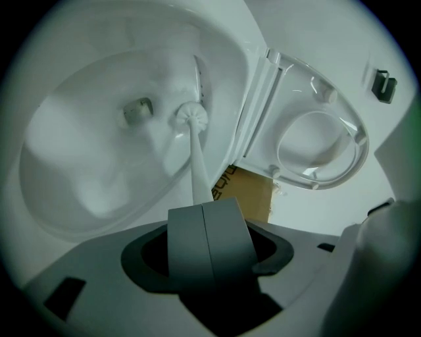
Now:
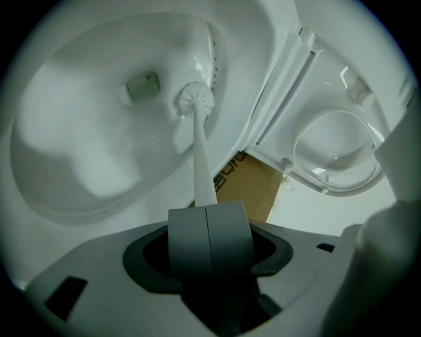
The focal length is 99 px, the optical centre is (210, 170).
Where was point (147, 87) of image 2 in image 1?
[141, 112]
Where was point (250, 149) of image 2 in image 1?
[239, 162]
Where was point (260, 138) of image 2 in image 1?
[246, 151]
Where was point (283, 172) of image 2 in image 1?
[273, 177]
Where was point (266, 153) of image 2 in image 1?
[253, 163]
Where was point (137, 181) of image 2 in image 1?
[135, 201]
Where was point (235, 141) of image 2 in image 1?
[225, 156]
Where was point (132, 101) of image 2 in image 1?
[128, 125]
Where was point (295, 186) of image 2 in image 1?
[287, 191]
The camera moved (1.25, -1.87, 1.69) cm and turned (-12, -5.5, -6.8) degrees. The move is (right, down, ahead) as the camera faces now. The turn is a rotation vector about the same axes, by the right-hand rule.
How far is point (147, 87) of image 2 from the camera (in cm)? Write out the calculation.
Same point in image 1: (141, 112)
Lens distortion: too large to triangulate
Estimated depth ≈ 22.9 cm
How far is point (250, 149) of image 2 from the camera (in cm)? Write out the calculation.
Same point in image 1: (239, 162)
Lens distortion: small
With the camera's turn undone = (239, 162) rotated by (12, 5.5, 6.8) degrees = (253, 144)
Parallax in y = 144 − 149 = -5 px, too small to triangulate
Estimated depth ≈ 35.7 cm
